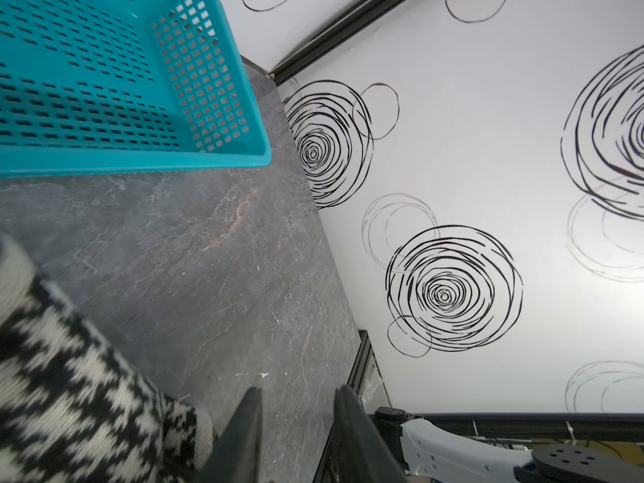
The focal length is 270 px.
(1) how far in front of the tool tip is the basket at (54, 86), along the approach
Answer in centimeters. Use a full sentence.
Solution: Counting only the direction the gripper points, the basket at (54, 86) is ahead of the jaw tips by 21.0 cm.
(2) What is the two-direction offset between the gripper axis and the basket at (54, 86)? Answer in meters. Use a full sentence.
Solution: The sideways and vertical offset from the gripper's axis to the basket at (54, 86) is 0.215 m to the left and 0.096 m up.
